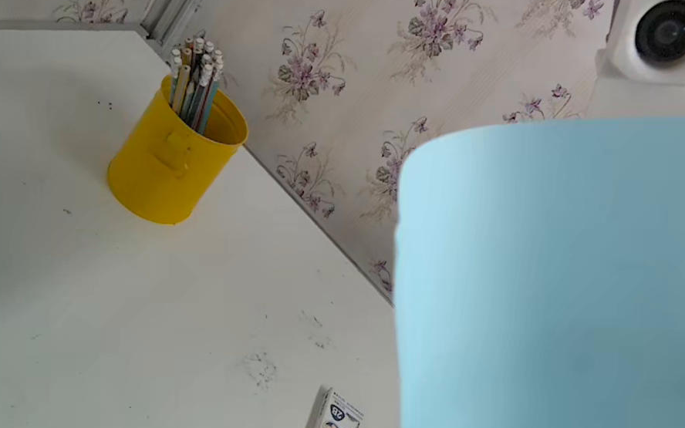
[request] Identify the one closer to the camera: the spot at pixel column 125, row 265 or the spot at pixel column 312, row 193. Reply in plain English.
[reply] The spot at pixel column 125, row 265 is nearer.
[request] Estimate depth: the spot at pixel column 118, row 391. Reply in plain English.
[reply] It's about 43.6 cm away.
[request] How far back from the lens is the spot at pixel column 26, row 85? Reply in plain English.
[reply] I'd estimate 59.3 cm.
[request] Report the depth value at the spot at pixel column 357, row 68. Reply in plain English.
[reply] It's 81.1 cm away.
